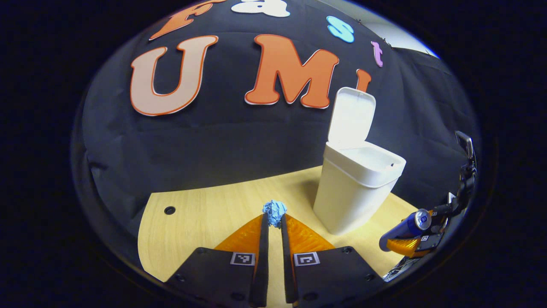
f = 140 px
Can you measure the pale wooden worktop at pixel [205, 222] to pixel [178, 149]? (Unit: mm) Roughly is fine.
roughly 273mm
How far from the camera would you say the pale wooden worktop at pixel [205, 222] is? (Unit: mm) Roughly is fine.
roughly 349mm
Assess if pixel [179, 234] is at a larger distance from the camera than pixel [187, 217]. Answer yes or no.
no
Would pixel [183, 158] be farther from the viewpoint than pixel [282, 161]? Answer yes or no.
no
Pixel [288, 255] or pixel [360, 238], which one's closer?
pixel [288, 255]
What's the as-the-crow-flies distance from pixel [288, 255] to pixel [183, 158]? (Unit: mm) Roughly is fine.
roughly 438mm
